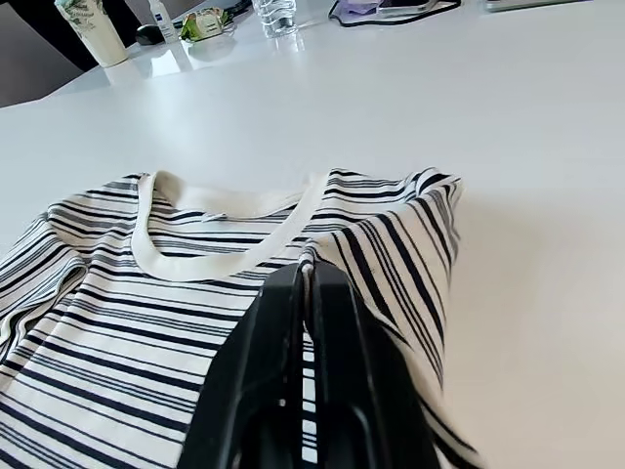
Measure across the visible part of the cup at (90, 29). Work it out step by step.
Actual span ≈ 8.2 cm
Endpoints: (79, 38), (109, 17)
Apparent span = √((109 - 79)² + (38 - 17)²) = 37 px
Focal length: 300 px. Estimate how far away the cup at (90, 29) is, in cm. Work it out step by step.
Depth = focal length × actual span / apparent span = 300 × 8.2 / 37 = 66.5 cm
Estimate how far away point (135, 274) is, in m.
0.205
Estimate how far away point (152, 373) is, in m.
0.156
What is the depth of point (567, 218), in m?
0.179
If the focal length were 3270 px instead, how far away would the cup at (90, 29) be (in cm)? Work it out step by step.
Depth = focal length × actual span / apparent span = 3270 × 8.2 / 37 = 724.7 cm
